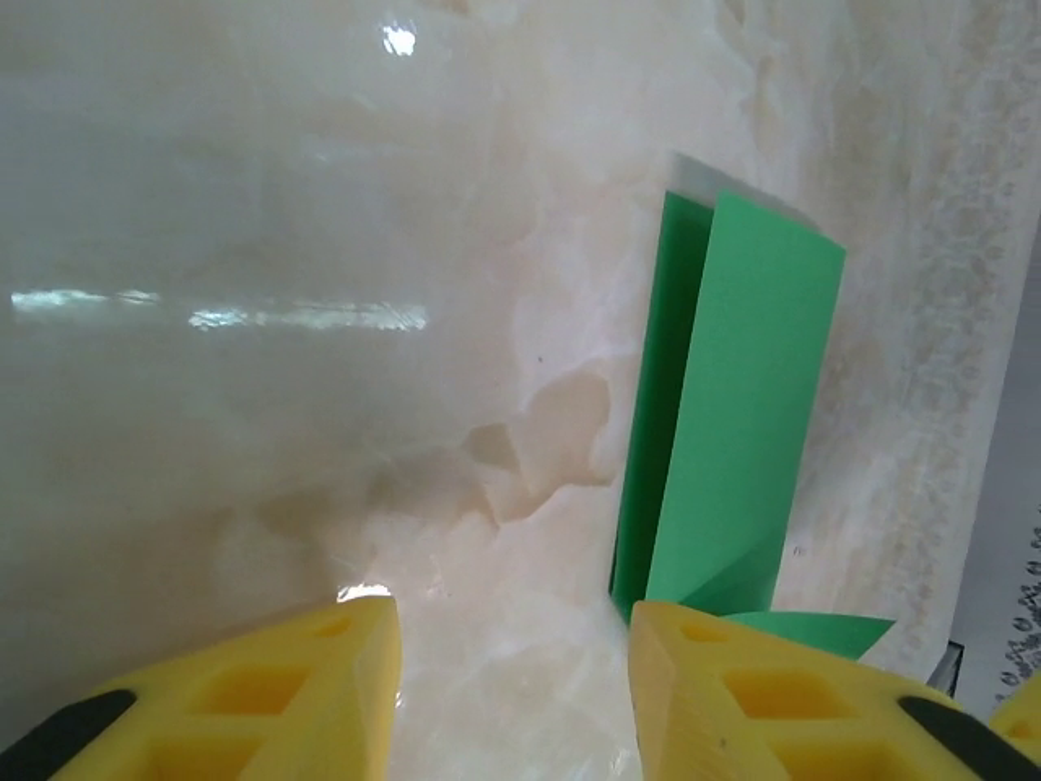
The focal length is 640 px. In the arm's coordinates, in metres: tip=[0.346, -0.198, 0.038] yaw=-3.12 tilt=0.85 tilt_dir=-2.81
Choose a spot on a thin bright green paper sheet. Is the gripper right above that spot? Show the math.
Thin bright green paper sheet: pixel (745, 277)
Going straight down, the gripper lands at: (420, 578)
Offset right in the image ≈ 0.091 m
Offset up in the image ≈ 0.048 m
Image right, in the arm's axes = (cos(yaw), sin(yaw)) = (cos(-3.12), sin(-3.12)) = (-1.000, -0.022)
Image up, in the arm's axes = (-sin(yaw), cos(yaw)) = (0.022, -1.000)
Move = offset right * image right + offset up * image up = 0.091 * (-1.000, -0.022) + 0.048 * (0.022, -1.000) = (-0.090, -0.050) m
Goal = tip + move = (0.346, -0.198) + (-0.090, -0.050) = (0.256, -0.248) m
Length of the move = sqrt((-0.090)^2 + (-0.050)^2) = 0.103 m
Lined up (within 0.02 m)? 0.103 >= 0.02, so no
